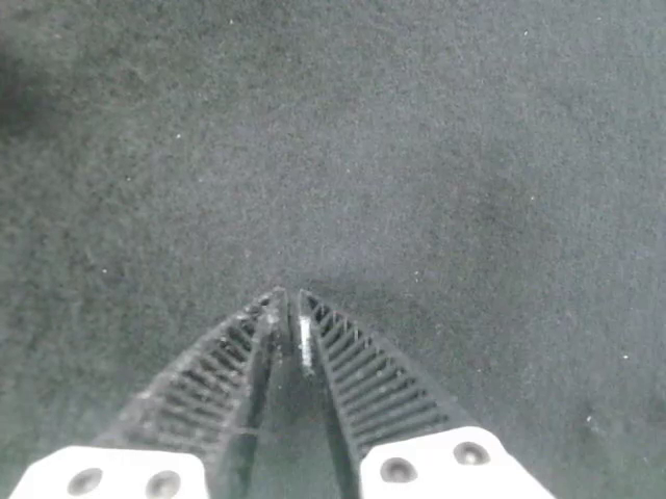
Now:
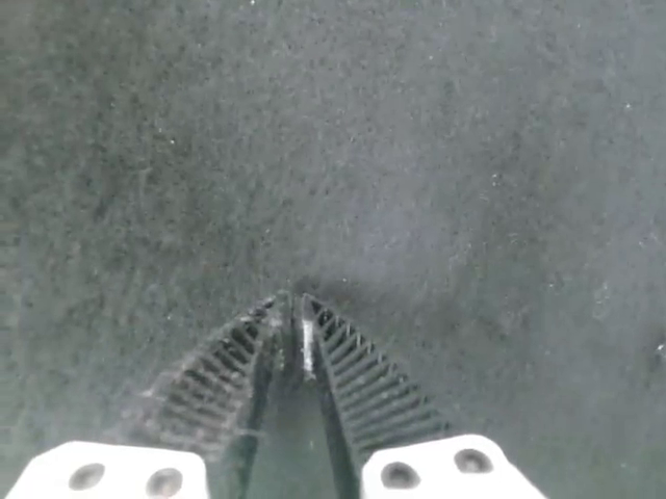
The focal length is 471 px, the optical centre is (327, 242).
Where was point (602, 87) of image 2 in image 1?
[510, 187]
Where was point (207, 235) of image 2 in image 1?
[140, 358]
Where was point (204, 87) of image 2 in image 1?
[136, 218]
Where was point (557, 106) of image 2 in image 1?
[470, 207]
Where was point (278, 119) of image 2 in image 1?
[208, 240]
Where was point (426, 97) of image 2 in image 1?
[348, 209]
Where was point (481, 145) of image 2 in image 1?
[402, 248]
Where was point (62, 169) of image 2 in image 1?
out of view
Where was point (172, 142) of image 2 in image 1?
[104, 272]
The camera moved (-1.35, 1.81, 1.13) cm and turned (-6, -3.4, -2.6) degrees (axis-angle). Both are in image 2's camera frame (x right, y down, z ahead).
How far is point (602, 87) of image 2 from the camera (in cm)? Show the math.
In image 1: (510, 187)
Lens distortion: small
Without the rotation = (510, 187) rotated by (6, 3.4, 2.6) degrees = (550, 144)
Shift in y = 144 − 87 = 57 px
Pixels from centre = 144 − 242 = -98 px
Depth = (focal length × move down − pixels from centre × move ahead) ÷ shift = (471 × 1.81 − (-98) × 1.13) ÷ 57 = (852.51 − (-110.74)) ÷ 57 = 963.25 ÷ 57 = 16.9 cm
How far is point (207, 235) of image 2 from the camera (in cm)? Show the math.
In image 1: (140, 358)
Lens distortion: small
Without the rotation = (140, 358) rotated by (6, 3.4, 2.6) degrees = (171, 297)
Shift in y = 297 − 235 = 62 px
Pixels from centre = 297 − 242 = 55 px
Depth = (focal length × move down − pixels from centre × move ahead) ÷ shift = (471 × 1.81 − 55 × 1.13) ÷ 62 = (852.51 − 62.15) ÷ 62 = 790.36 ÷ 62 = 12.7 cm
